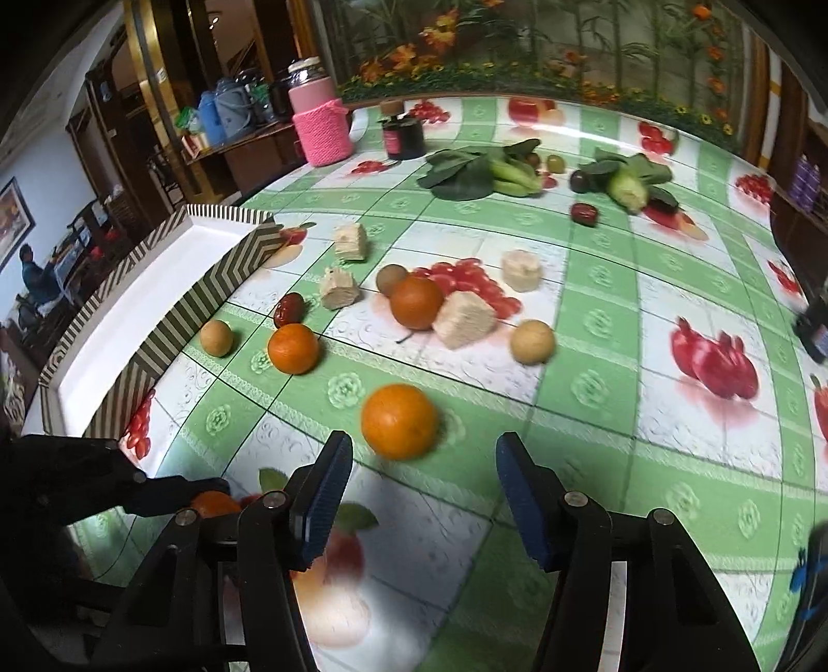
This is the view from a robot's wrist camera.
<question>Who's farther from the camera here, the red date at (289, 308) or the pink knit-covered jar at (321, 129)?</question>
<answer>It's the pink knit-covered jar.</answer>
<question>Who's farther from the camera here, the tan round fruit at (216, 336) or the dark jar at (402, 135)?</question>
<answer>It's the dark jar.</answer>
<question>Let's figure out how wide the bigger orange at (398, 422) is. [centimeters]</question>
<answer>Looks like 3.4 cm.</answer>
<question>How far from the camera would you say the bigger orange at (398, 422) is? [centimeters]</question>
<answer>12.5 cm, roughly.</answer>
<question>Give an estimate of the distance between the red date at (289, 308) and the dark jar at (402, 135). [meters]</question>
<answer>Looks like 0.307 m.</answer>
